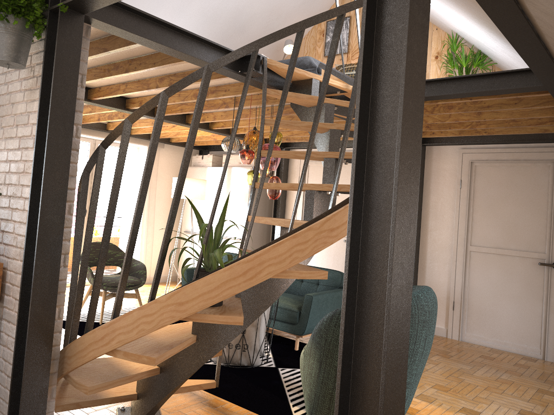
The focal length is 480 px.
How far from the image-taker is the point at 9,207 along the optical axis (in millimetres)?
2861

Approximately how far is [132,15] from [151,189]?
5.33 metres

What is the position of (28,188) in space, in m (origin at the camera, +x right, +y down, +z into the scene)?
(-1.40, 0.01, 2.72)

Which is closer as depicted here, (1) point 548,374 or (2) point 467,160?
(1) point 548,374

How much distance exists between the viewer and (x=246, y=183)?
24.0 feet

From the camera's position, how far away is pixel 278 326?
16.0ft

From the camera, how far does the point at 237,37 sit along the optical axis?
22.7 ft

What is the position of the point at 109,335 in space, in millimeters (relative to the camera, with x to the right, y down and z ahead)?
(-815, 722, 2326)

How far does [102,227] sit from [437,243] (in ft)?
16.4

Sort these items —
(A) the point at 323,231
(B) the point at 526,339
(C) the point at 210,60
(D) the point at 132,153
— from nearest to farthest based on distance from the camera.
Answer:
1. (A) the point at 323,231
2. (C) the point at 210,60
3. (B) the point at 526,339
4. (D) the point at 132,153

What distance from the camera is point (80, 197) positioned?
277 cm

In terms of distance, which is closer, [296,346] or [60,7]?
[60,7]

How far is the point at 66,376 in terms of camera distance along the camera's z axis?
8.46 feet

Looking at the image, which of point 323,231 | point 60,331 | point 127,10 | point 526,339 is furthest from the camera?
point 526,339

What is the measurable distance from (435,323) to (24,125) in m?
2.81

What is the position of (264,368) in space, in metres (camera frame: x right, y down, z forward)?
(-0.11, 1.58, 4.18)

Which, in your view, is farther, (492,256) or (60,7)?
(492,256)

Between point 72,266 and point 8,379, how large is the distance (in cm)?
69

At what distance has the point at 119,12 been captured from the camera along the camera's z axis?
9.12 ft

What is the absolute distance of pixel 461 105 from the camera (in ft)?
14.0

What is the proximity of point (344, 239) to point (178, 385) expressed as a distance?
14.4 feet

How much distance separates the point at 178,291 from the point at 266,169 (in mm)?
702

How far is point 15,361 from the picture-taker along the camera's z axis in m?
2.45
